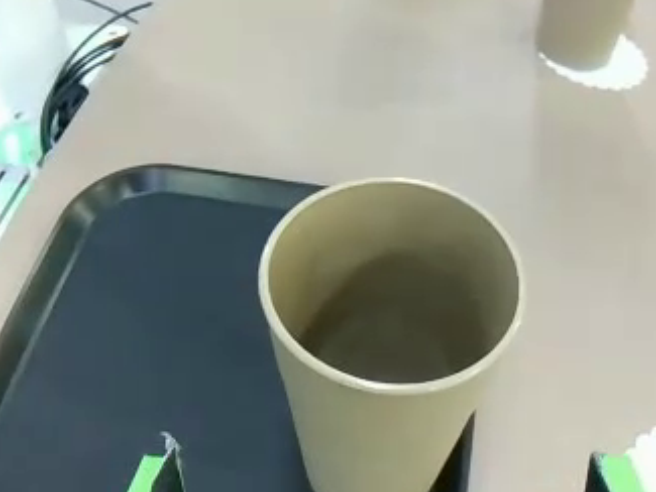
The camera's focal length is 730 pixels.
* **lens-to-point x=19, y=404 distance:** 14.6 inches
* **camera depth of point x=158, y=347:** 15.6 inches
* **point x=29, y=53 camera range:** 26.6 inches
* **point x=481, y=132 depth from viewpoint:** 20.2 inches
